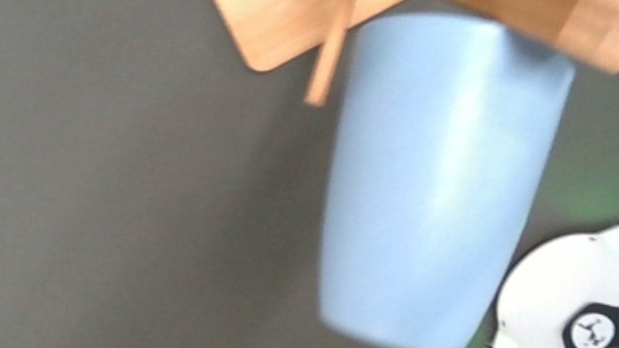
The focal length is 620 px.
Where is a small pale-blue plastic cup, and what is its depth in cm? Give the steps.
Location: (456, 98)
Opposite edges: (334, 158), (530, 207)
Size in pixels = √((530 - 334)² + (207 - 158)²) = 202 px
Actual size ≈ 6.9 cm
Distance = focal length · actual size / size in pixels = 620 · 6.9 / 202 = 21.2 cm
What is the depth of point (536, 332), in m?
0.592
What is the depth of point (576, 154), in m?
0.590
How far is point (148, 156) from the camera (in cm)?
51.8
